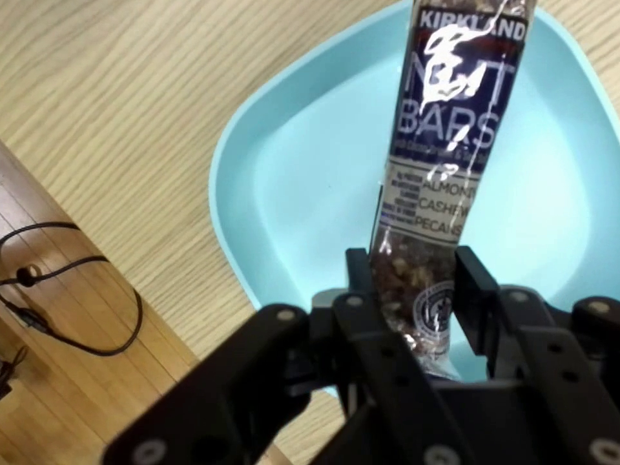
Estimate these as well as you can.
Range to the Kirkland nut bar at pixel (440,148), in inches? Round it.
5 inches
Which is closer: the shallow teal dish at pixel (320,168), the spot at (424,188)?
the spot at (424,188)
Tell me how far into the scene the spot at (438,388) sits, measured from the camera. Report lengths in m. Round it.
0.09 metres
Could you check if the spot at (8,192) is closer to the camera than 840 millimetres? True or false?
false
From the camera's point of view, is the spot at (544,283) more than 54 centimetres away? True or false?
false
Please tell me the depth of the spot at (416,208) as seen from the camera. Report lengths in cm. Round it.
15 centimetres
